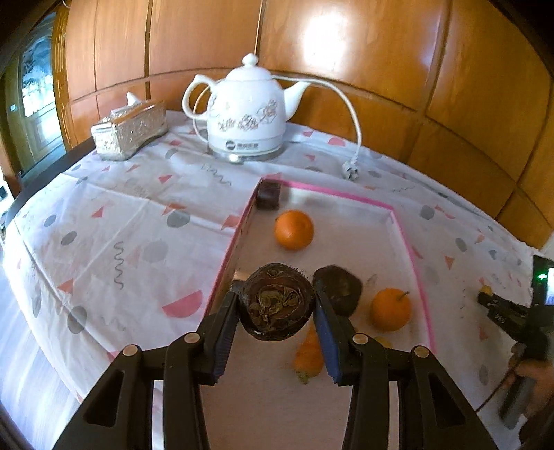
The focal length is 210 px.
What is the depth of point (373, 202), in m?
0.261
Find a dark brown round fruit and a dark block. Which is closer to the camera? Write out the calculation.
Dark brown round fruit: at (276, 302), depth ≈ 10.4 cm
Dark block: at (267, 195), depth ≈ 24.2 cm
Depths: 10.4 < 24.2
Closer to the camera: dark brown round fruit
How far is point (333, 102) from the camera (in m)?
0.382
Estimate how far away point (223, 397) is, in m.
0.118
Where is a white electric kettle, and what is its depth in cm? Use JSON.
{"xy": [246, 114], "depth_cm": 29.2}
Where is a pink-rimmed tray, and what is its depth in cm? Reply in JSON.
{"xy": [381, 254], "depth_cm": 23.2}
